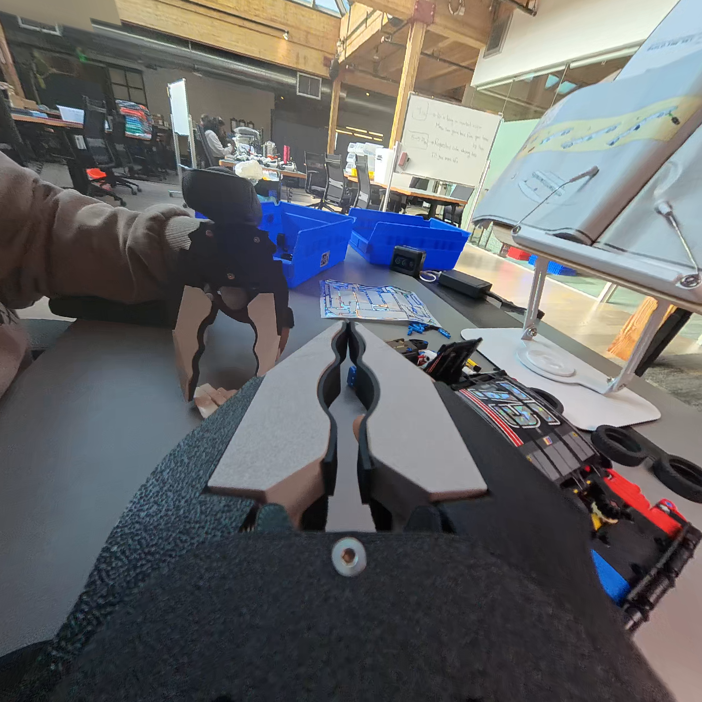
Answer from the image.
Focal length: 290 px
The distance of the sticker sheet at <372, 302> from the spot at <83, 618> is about 50.4 cm.
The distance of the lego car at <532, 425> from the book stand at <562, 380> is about 23.5 cm.
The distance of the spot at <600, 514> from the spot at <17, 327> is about 47.8 cm.
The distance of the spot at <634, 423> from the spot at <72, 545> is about 52.0 cm.
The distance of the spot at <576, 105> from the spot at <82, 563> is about 67.5 cm.
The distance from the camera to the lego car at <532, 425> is 20.8 cm.
